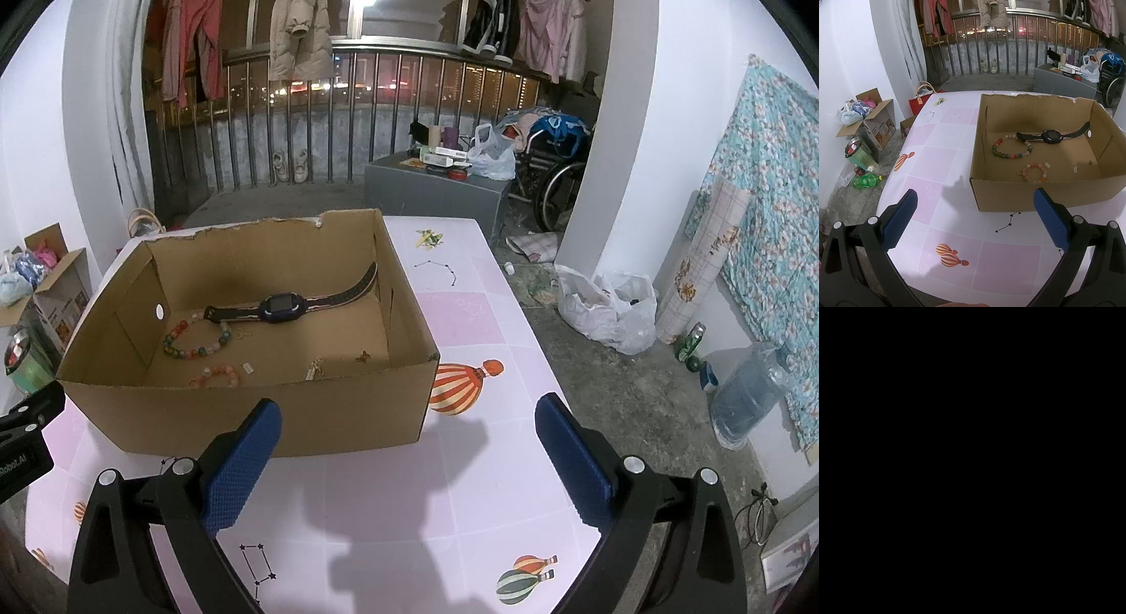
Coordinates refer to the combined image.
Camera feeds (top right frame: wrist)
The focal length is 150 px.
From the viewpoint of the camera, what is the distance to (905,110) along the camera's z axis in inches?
45.88

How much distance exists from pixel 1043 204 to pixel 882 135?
1.345 m

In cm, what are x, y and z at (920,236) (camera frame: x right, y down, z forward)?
(-9.7, 15.4, 22.7)

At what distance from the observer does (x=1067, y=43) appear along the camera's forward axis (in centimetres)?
130.0

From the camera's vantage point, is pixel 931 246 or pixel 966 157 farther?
pixel 966 157

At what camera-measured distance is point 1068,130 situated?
33.9 centimetres

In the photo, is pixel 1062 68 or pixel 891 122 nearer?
pixel 1062 68

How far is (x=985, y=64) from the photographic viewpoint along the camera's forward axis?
1.927 m

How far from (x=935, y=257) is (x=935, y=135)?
1.053 feet

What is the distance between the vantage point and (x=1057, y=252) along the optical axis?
17.2 centimetres

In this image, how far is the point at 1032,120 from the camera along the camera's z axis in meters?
0.338

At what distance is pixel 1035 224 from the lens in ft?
0.709

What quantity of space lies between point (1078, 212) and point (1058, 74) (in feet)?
3.608

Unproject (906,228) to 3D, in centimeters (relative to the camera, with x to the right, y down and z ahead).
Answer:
(-13.1, 14.8, 23.8)

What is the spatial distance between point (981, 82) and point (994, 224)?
188.6 centimetres

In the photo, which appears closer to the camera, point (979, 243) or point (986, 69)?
point (979, 243)

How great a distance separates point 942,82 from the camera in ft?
6.292
